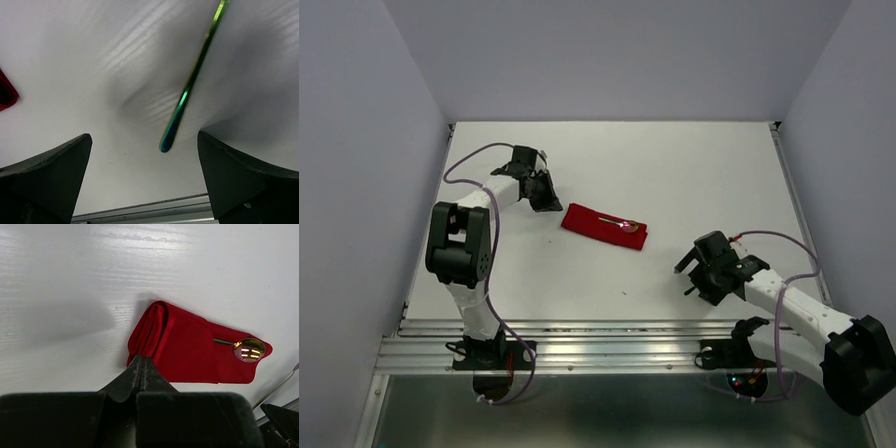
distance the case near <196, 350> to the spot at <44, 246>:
173 mm
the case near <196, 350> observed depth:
215 mm
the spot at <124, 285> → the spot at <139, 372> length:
86 mm
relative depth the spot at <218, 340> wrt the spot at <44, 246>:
119 mm
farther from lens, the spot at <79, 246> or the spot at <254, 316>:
the spot at <254, 316>
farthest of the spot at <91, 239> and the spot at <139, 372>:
the spot at <91, 239>
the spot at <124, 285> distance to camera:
159 mm
